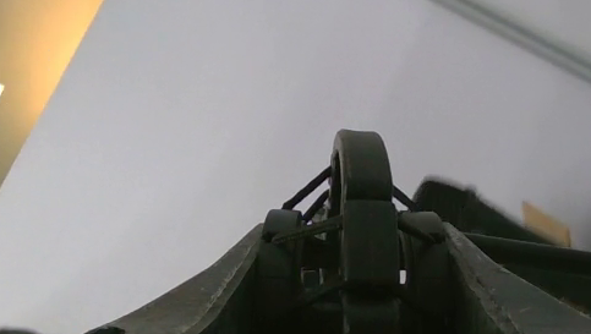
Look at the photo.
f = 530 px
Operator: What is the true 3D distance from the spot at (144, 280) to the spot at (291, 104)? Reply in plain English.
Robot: About 0.369 meters, straight-line.
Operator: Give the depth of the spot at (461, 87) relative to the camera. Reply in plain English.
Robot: Roughly 0.870 meters.
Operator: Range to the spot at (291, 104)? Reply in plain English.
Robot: Maybe 0.879 meters.
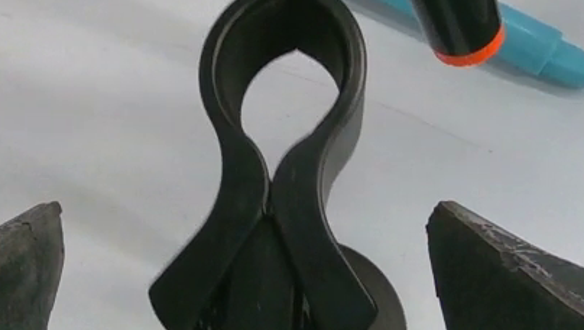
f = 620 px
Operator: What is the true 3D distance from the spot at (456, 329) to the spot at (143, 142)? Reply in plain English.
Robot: About 0.325 meters, straight-line.
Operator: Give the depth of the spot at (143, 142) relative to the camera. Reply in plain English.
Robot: Roughly 0.425 meters.
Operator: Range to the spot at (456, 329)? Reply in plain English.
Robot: Maybe 0.134 meters.
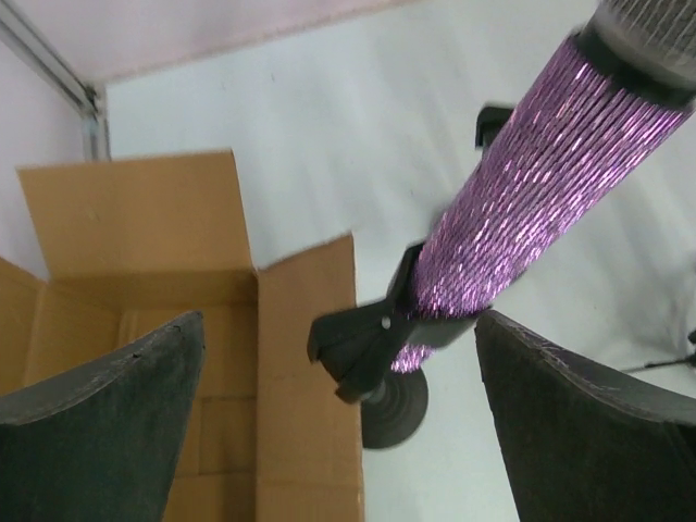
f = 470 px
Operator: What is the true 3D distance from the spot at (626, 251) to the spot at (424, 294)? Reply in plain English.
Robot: About 0.411 meters, straight-line.
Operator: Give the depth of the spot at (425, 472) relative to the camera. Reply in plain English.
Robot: Roughly 0.461 meters.
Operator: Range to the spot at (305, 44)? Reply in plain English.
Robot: Maybe 0.646 meters.
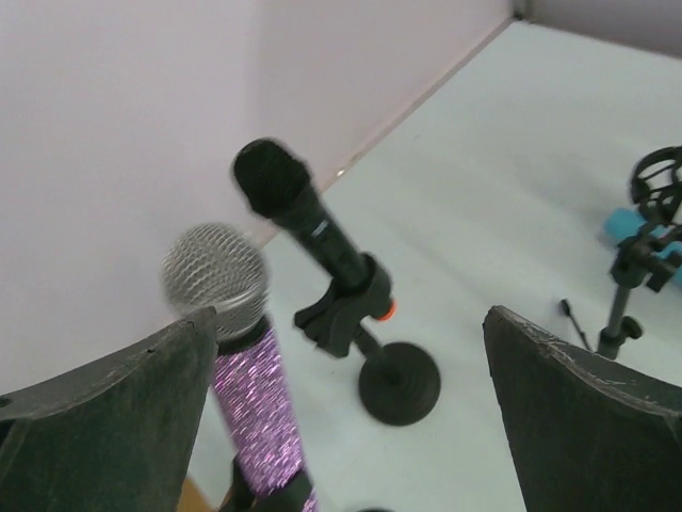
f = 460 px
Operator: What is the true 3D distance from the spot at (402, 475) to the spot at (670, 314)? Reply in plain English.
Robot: About 0.372 meters, straight-line.
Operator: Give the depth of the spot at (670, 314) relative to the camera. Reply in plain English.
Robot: Roughly 0.526 meters.
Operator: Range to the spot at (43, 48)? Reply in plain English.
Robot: Maybe 0.523 meters.
